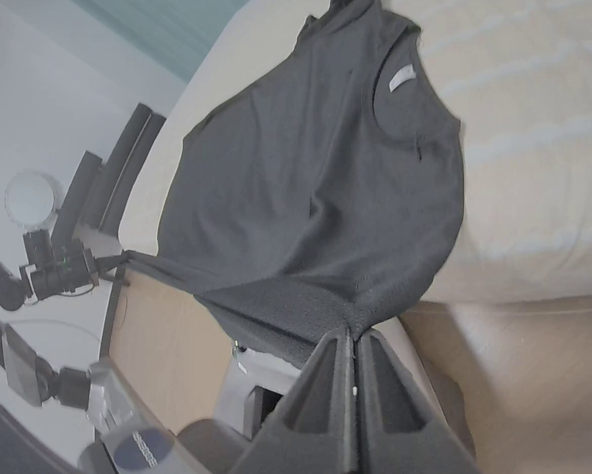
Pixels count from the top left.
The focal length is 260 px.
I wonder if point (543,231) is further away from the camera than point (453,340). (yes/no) no
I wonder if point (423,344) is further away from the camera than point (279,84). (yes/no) yes
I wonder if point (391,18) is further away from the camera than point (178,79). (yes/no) no
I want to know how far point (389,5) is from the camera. 27.9 cm
